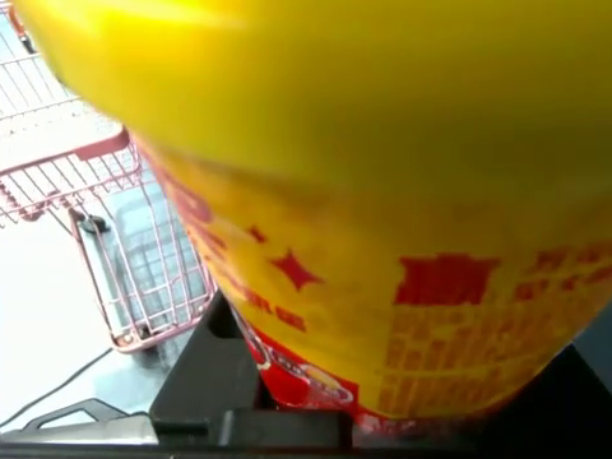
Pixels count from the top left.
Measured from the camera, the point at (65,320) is 1.23 m away.
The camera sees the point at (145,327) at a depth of 1.21 m.
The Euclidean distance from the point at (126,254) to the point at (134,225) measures 0.11 m.
